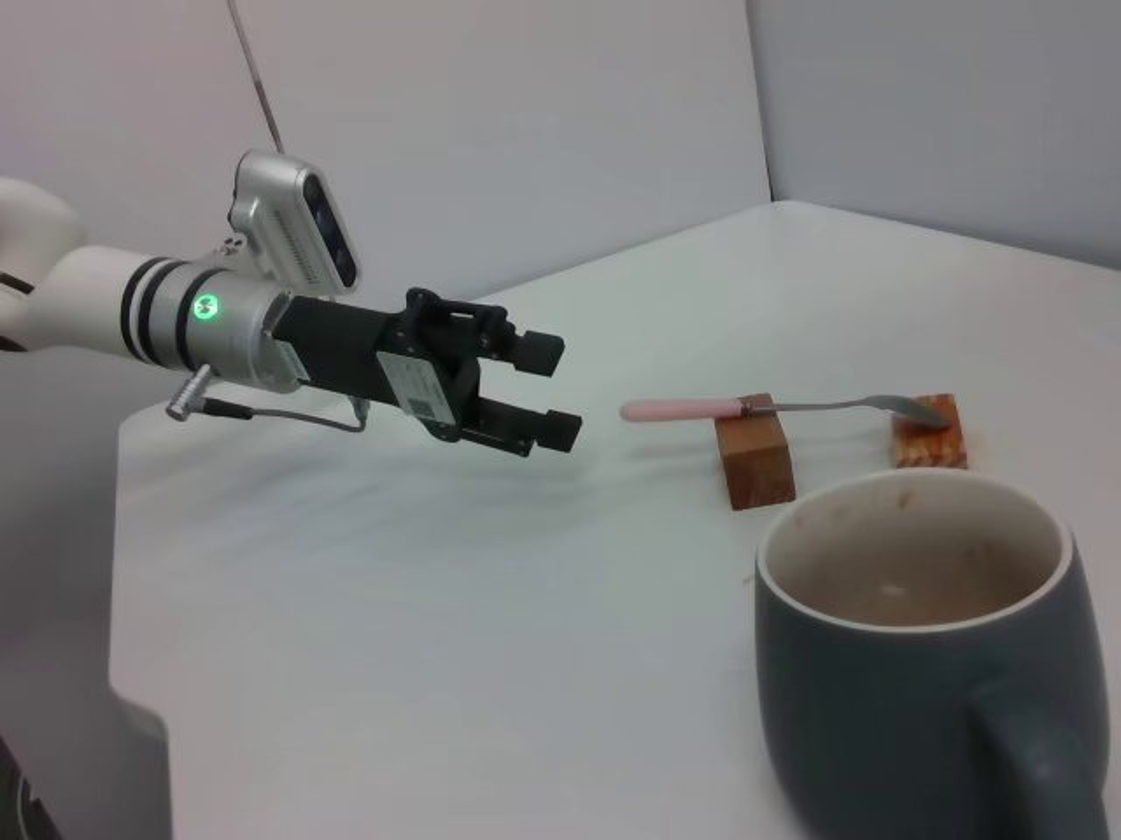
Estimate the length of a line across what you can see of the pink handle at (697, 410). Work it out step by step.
True size ≈ 5.8 cm
Edges: (620, 410), (741, 410)
Size in the image = 741 - 620 = 121 px
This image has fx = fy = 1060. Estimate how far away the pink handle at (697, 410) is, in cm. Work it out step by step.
Depth = focal length · true size / size in the image = 1060 · 5.8 / 121 = 50.8 cm
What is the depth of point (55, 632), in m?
0.86
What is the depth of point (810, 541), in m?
0.31
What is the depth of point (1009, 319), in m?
0.62
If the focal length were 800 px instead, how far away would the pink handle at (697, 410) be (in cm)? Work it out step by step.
Depth = focal length · true size / size in the image = 800 · 5.8 / 121 = 38.3 cm
